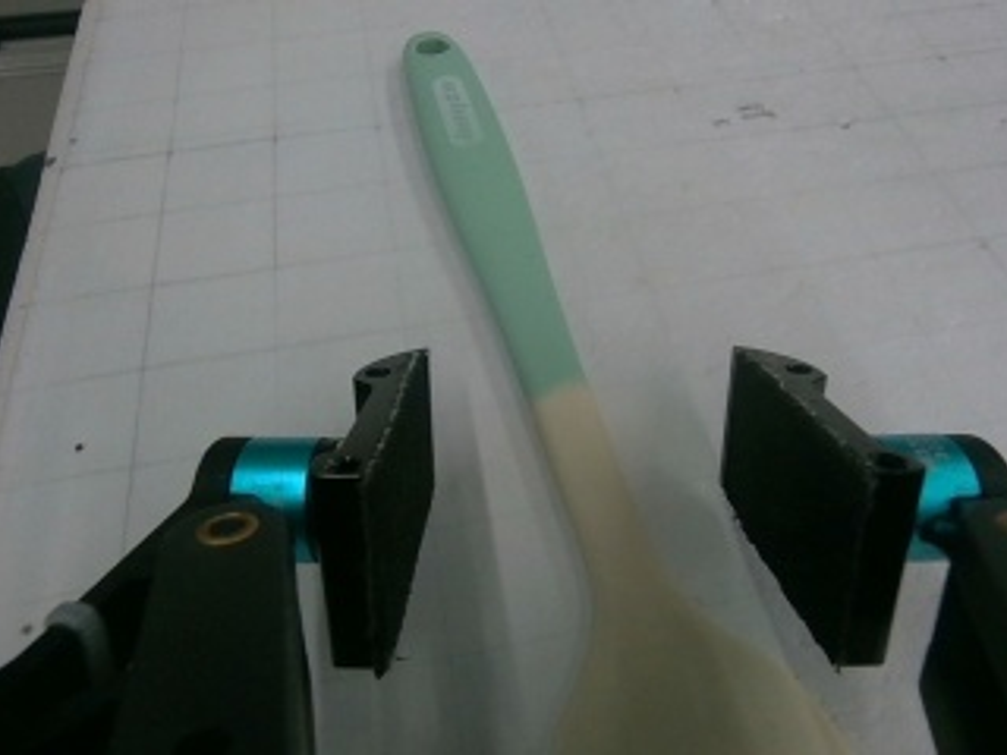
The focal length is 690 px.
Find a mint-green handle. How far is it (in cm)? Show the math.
Position in the image: (470, 155)
Opposite edges: (457, 225), (524, 198)
Span in the image = √((524 - 457)² + (225 - 198)²) = 72 px
Actual span ≈ 1.5 cm
Distance = focal length · actual span / span in the image = 690 · 1.5 / 72 = 14.4 cm
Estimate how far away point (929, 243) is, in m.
0.14
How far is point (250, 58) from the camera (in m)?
0.17
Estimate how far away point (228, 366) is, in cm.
12.4
